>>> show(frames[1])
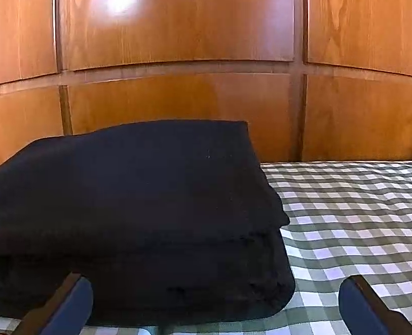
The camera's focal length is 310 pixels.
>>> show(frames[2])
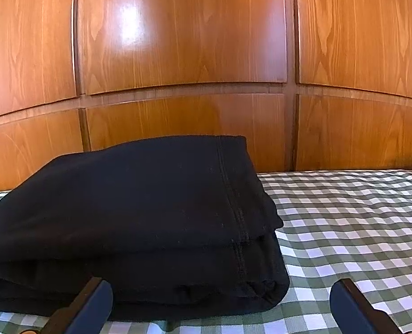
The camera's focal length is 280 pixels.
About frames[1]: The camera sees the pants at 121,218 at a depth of 191 millimetres.
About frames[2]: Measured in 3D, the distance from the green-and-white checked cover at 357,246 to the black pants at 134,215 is 230 millimetres.
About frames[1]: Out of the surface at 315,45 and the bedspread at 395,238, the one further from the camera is the surface at 315,45.
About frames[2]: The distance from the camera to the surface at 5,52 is 425 millimetres.
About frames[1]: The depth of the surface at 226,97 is 501 millimetres.
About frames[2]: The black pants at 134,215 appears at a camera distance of 198 millimetres.
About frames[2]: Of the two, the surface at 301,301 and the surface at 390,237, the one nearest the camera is the surface at 301,301.
